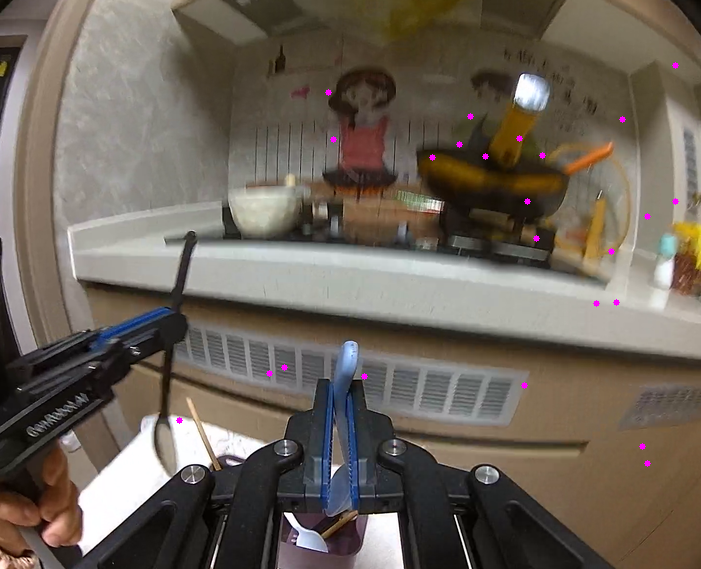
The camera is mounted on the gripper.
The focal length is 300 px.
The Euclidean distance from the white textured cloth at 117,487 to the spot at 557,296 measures 63.5 cm.
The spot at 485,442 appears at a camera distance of 33.3 cm.
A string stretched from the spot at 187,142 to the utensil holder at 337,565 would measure 95.5 cm.
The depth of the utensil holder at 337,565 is 19.7 cm.
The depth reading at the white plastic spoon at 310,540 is 22.1 cm.
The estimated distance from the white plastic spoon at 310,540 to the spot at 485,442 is 25.2 cm.
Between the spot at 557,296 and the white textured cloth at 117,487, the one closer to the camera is the spot at 557,296.
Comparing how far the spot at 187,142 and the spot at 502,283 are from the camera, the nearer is the spot at 502,283.
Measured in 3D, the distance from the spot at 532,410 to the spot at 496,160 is 33.2 cm.
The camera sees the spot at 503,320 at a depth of 26.0 cm.
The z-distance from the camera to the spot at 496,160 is 36.1 cm.
